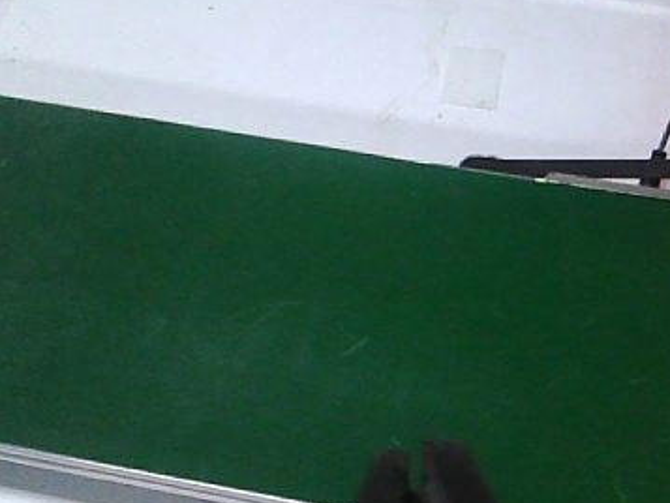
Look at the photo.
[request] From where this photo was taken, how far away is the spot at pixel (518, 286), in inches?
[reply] 13.7
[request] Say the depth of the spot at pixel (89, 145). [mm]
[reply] 396
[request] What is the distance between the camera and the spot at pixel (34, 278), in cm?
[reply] 36.7
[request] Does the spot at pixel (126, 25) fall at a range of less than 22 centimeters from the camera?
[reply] No.
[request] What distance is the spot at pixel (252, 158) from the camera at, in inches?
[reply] 15.2
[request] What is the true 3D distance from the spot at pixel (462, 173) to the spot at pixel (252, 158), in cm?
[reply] 8.7
